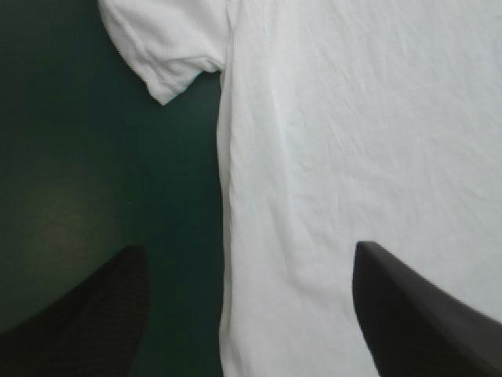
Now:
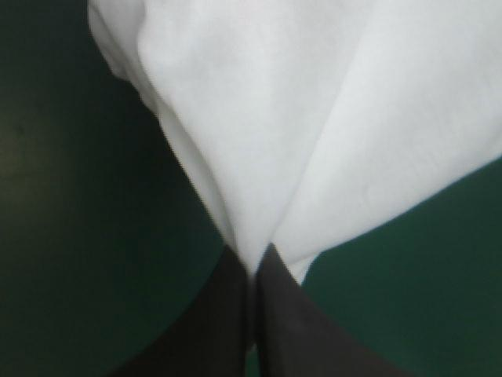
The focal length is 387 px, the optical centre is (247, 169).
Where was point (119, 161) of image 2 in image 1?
[183, 242]
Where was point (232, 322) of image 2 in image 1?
on the gripper
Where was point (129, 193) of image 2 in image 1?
[188, 269]
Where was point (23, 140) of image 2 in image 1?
[117, 224]
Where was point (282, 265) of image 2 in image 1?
on the gripper
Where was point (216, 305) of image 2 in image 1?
on the gripper
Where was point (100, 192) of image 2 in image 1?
[166, 266]
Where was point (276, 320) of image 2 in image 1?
on the gripper
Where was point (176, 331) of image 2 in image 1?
on the gripper
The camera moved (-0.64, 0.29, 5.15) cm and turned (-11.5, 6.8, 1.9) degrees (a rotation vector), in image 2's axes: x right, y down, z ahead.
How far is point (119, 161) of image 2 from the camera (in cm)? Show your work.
Match in image 1: (183, 242)
Lens distortion: small
Without the rotation = (183, 242) rotated by (11.5, -6.8, -1.9) degrees = (137, 167)
Parallax in x = 137 - 119 = 18 px
Pixels from centre = 137 - 247 = -110 px
Depth = (focal length * move right - pixels from centre * move ahead) / parallax = (387 * (-0.64) - (-110) * 5.15) / 18 = (-247.68 - (-566.5)) / 18 = 318.82 / 18 = 17.7 cm
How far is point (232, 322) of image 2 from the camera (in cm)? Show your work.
Match in image 1: it moves with the camera, so can't triangulate
Depth ≈ 7.6 cm
